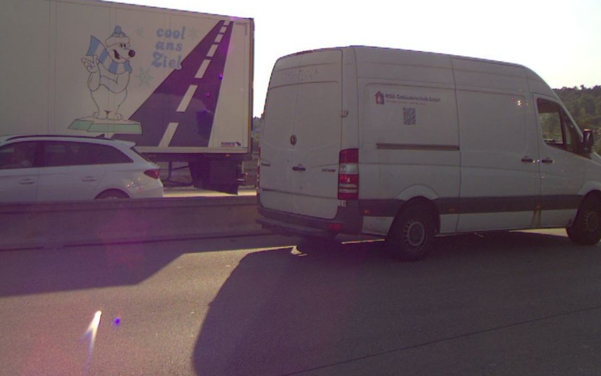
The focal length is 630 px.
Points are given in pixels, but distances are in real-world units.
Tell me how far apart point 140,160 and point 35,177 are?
1671mm

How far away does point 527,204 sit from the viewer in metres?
9.61

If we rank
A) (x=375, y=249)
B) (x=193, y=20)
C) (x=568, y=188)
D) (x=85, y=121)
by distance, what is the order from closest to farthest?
(x=375, y=249) < (x=568, y=188) < (x=85, y=121) < (x=193, y=20)

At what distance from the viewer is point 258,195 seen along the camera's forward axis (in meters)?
7.73

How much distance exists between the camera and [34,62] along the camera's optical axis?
10.9 metres

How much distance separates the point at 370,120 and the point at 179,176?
354 centimetres

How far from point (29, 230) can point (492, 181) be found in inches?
244

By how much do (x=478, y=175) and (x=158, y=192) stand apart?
4.58m

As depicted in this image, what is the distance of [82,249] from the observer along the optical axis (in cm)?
776

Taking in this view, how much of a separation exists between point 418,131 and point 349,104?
3.76 feet

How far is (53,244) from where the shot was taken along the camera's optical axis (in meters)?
7.71

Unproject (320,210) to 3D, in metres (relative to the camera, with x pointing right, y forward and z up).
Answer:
(0.20, 7.38, -0.24)

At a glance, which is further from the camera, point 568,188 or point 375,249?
point 568,188

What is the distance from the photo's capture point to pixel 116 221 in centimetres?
834

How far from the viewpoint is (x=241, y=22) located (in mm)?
13589

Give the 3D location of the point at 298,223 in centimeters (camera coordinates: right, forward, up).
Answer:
(-4, 730, -39)

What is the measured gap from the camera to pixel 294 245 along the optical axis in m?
8.57

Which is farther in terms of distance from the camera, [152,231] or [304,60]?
[152,231]

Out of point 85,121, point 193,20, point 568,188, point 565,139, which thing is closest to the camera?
point 565,139

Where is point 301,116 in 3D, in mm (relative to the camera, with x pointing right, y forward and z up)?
(7, 7213, 775)

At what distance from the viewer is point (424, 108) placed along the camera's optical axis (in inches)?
328

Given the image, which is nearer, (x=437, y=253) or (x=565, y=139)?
(x=437, y=253)

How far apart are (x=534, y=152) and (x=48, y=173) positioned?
694 cm
